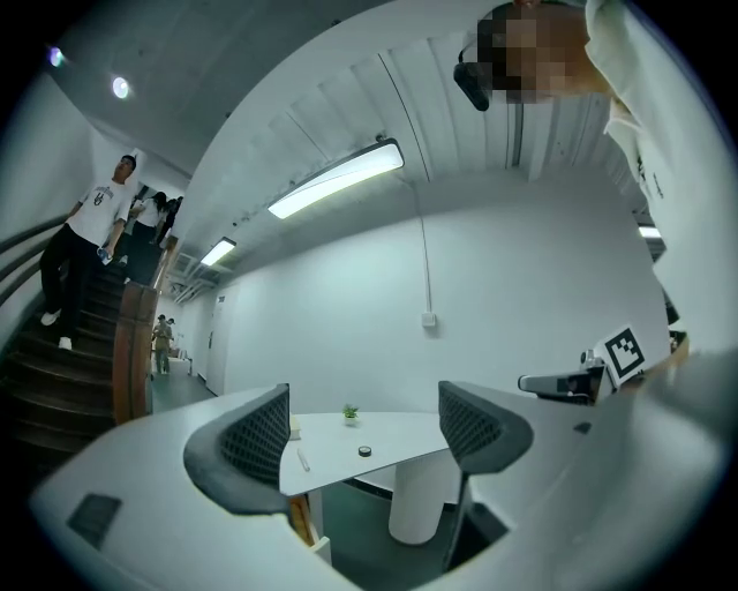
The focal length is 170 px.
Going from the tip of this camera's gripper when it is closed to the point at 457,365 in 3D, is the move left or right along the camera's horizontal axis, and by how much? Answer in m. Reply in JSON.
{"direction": "right", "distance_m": 0.546}

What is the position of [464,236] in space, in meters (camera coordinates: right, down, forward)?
(0.715, -0.457, 1.170)

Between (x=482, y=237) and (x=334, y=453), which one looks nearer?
(x=334, y=453)

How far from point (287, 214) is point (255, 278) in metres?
1.515

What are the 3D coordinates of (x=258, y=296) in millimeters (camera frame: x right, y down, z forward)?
(-1566, -14, 2250)

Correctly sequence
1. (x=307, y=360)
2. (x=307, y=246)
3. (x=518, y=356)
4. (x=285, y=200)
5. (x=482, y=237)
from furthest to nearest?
1. (x=307, y=246)
2. (x=307, y=360)
3. (x=285, y=200)
4. (x=482, y=237)
5. (x=518, y=356)

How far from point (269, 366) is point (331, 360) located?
94.9 centimetres

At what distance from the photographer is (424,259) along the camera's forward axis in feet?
4.158

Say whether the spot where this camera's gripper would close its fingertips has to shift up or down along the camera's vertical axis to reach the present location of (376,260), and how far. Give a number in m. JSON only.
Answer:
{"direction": "up", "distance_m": 0.369}

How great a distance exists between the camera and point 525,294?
2.912 ft

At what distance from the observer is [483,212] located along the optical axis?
3.730 feet

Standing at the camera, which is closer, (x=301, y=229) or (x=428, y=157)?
(x=428, y=157)

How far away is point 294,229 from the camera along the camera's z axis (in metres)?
2.211

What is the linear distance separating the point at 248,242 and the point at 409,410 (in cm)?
317.2

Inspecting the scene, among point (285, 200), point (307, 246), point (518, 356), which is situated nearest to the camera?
point (518, 356)

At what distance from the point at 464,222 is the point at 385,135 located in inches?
35.64

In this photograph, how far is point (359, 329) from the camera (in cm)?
136.5

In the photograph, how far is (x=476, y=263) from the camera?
3.553ft

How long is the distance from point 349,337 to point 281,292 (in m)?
1.151

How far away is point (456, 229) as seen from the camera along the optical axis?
1.212 m

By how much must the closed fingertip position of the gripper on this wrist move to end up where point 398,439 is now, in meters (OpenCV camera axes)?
(0.125, 0.581, 0.535)

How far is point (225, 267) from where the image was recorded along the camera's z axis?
2.945 meters

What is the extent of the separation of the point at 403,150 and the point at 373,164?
45.9cm

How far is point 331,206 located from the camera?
181.0cm

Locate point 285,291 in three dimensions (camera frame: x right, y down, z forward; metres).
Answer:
(-0.991, -0.067, 1.959)

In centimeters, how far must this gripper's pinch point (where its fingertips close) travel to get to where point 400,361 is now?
113.1

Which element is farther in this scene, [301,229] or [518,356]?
[301,229]
